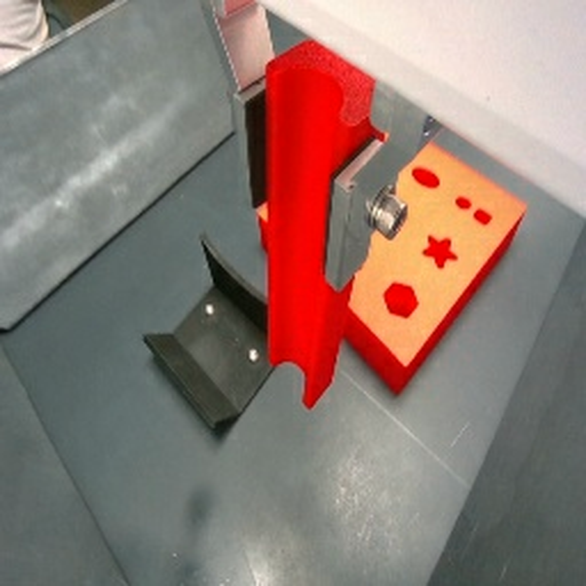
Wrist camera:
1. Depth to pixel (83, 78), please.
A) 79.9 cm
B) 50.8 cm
B
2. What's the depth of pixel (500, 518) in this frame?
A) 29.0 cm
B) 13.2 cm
A
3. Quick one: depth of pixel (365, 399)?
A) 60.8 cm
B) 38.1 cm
B
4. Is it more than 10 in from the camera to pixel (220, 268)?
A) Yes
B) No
A
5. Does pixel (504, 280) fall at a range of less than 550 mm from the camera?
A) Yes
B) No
A
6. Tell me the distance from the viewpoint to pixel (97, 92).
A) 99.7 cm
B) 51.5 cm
B
